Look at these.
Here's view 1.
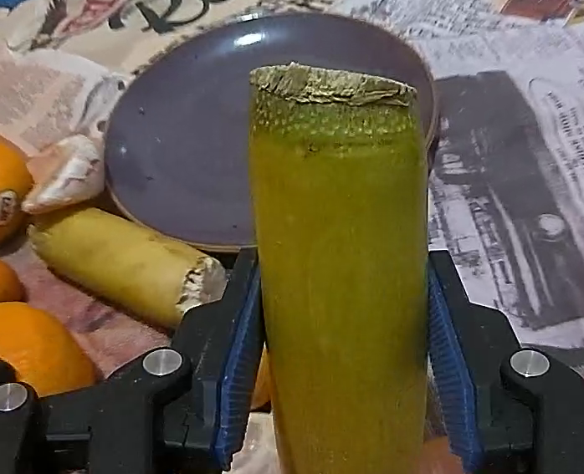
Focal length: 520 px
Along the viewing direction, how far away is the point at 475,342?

8.5 cm

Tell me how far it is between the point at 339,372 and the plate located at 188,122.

24.0 cm

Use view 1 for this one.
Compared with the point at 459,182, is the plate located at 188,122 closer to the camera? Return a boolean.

false

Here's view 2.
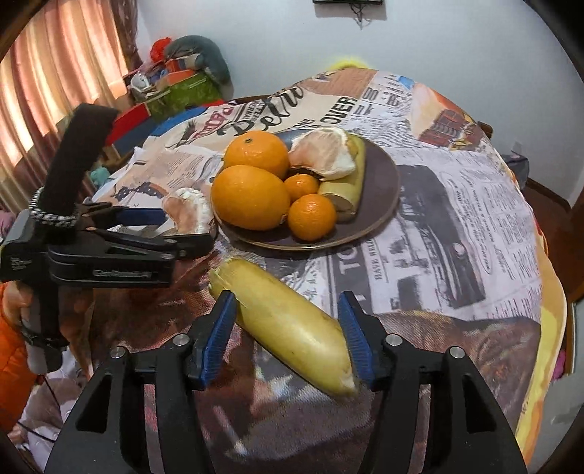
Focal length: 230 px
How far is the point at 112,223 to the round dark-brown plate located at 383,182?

26.2 cm

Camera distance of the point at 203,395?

10.9 cm

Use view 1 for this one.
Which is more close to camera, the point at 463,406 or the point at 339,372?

the point at 463,406

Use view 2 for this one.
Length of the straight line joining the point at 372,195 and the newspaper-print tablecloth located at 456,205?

9.8 cm

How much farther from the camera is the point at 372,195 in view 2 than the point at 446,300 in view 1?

10.0 cm

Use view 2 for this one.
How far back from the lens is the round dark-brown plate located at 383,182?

20.0 cm

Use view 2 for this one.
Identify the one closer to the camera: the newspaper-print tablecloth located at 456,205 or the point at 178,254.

the point at 178,254

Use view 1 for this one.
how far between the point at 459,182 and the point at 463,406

19.0 cm

